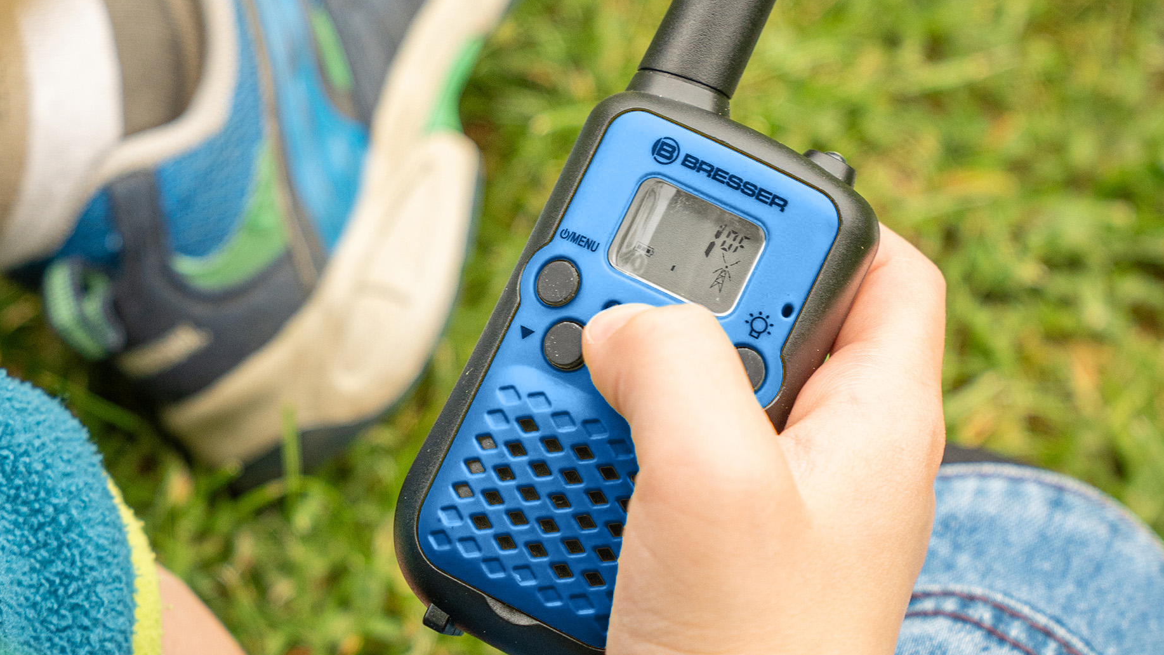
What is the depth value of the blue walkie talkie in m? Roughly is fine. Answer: Roughly 0.35 meters.
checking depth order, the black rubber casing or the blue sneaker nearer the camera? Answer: Going with the black rubber casing.
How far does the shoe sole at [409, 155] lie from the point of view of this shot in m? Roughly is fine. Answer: Somewhere near 0.50 meters.
